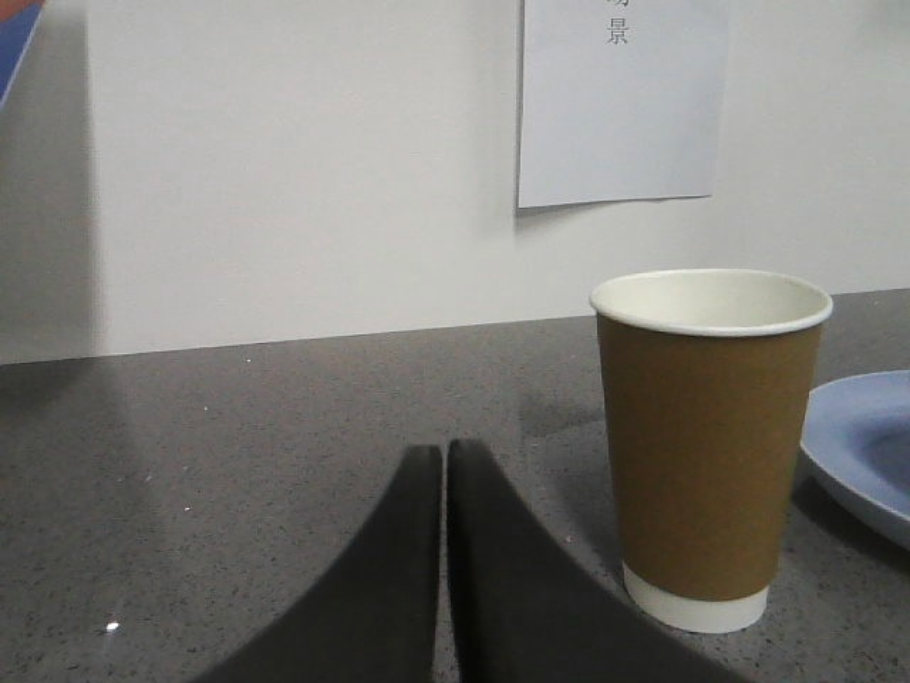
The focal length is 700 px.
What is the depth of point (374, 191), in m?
0.648
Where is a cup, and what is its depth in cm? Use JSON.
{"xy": [705, 443], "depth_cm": 25.4}
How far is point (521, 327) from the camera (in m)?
0.670
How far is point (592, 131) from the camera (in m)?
0.650
